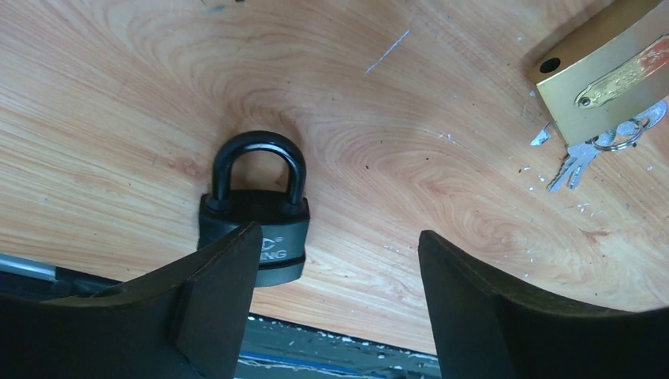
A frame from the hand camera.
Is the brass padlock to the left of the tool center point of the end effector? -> no
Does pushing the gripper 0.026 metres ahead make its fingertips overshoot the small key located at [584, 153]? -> no
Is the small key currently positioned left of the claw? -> no
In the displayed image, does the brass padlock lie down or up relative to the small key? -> up
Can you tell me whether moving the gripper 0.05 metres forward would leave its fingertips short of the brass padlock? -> no
